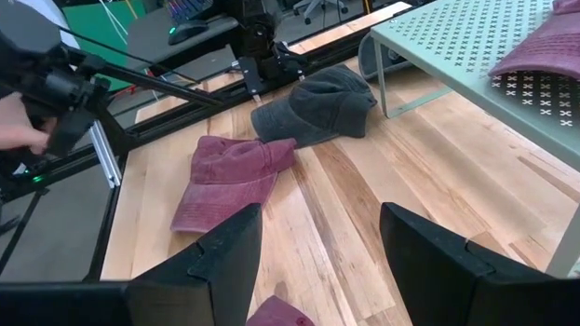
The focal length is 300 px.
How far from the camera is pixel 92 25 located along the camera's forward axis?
308.4 cm

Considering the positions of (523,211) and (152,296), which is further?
(523,211)

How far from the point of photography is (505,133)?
15.89 inches

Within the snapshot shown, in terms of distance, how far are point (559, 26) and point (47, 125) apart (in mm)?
500

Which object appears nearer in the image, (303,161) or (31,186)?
(303,161)

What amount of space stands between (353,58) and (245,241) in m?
0.662

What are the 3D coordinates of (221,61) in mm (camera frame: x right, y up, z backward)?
(-201, 296, -887)

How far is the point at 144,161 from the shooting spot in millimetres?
627

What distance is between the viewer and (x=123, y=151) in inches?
26.05

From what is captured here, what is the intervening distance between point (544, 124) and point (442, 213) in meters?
0.167

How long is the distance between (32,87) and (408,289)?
0.398 m

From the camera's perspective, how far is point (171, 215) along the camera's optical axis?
48.8cm

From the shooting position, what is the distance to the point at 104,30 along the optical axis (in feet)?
10.118

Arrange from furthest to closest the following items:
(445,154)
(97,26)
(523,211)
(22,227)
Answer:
(97,26)
(22,227)
(445,154)
(523,211)

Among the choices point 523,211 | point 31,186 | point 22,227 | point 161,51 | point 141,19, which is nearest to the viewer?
point 523,211

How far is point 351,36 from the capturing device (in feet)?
2.359

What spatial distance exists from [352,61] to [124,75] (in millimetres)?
465

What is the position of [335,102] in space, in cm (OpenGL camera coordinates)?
(7.3, 9.5, -47.7)

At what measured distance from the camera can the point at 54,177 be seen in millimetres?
680

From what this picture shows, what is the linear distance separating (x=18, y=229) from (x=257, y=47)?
2.519 meters

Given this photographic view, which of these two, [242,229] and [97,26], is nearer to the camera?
[242,229]

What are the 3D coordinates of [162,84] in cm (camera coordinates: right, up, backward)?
(-25.5, 15.7, -60.7)

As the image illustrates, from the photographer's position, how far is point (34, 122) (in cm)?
33.9
